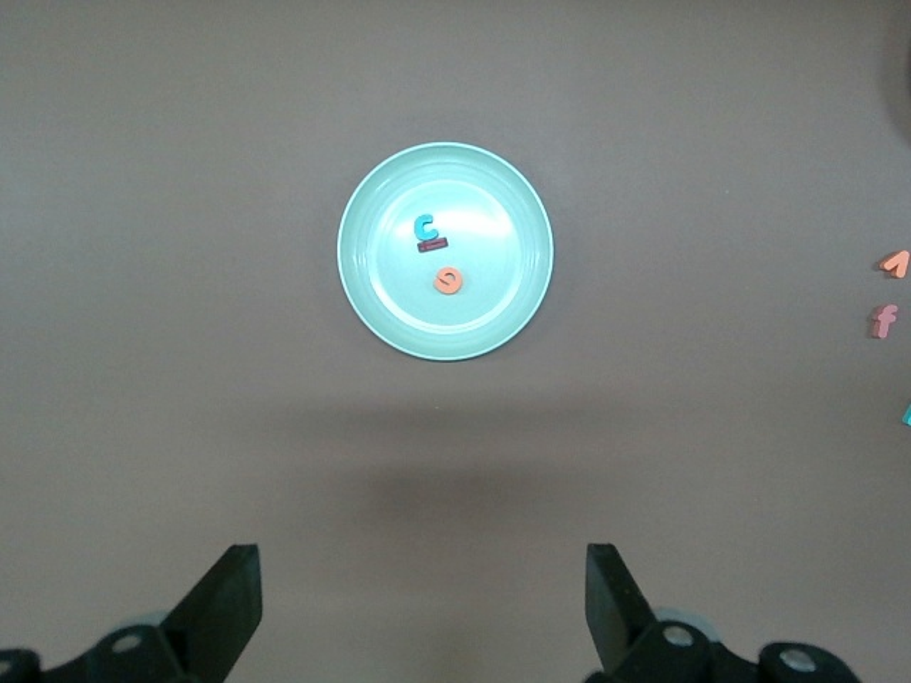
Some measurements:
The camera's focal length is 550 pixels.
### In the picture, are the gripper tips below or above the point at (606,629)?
above

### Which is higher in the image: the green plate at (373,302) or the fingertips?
the green plate at (373,302)

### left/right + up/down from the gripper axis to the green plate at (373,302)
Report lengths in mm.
72 to the left; 73 up

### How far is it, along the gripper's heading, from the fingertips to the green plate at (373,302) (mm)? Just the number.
365

